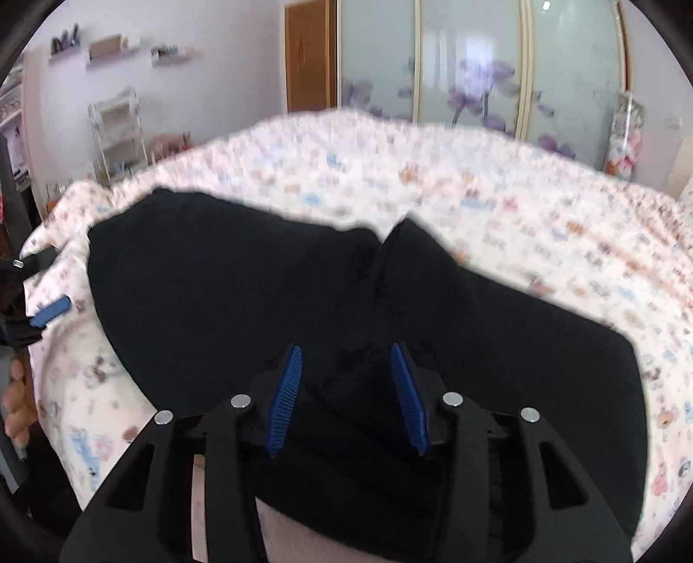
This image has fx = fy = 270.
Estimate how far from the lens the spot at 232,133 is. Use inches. Roughly 93.0 inches.
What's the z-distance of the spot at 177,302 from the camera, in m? 0.183 meters or so.
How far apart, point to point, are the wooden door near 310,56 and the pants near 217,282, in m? Just about 3.292 meters.
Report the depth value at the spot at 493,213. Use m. About 0.341 meters.
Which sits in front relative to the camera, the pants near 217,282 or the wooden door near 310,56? the pants
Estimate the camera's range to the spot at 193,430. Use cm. Roughly 6.1 centimeters.
